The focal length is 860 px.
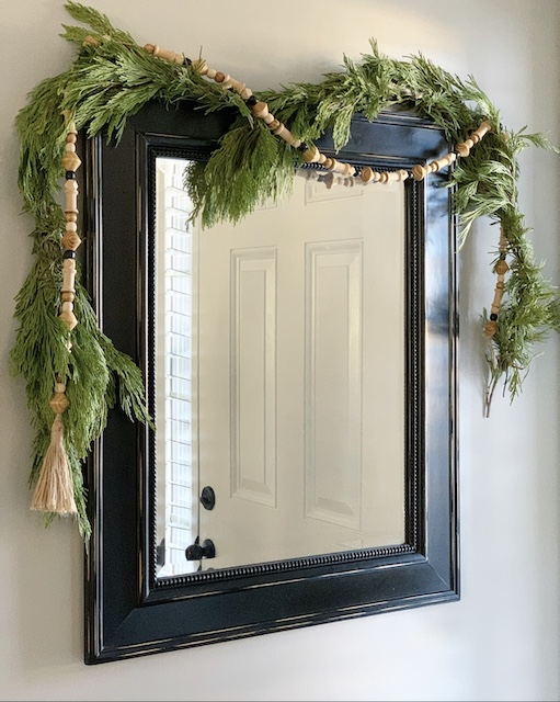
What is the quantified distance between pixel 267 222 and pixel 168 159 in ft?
0.58

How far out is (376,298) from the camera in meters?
1.39

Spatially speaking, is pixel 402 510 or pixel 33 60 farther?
pixel 402 510

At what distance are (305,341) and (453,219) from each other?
0.34 metres

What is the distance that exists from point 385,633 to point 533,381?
53 cm

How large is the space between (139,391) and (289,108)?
1.53 ft

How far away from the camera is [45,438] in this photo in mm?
1124

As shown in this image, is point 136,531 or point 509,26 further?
point 509,26

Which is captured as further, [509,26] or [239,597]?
[509,26]

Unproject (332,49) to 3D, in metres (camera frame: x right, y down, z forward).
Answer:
(0.08, -0.47, 1.35)

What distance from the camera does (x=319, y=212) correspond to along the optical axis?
4.36 feet

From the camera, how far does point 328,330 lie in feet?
4.44

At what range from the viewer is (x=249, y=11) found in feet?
4.20

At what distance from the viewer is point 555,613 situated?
64.7 inches

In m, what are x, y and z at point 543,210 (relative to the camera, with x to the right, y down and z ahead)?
(0.49, -0.26, 1.60)

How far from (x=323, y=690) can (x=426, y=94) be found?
0.97 meters

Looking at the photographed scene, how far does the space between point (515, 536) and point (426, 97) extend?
80 cm

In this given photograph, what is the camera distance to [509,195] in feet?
4.77

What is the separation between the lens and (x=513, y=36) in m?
1.55

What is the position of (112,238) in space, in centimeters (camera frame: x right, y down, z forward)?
(-23, -15, 116)

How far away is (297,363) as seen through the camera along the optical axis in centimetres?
133
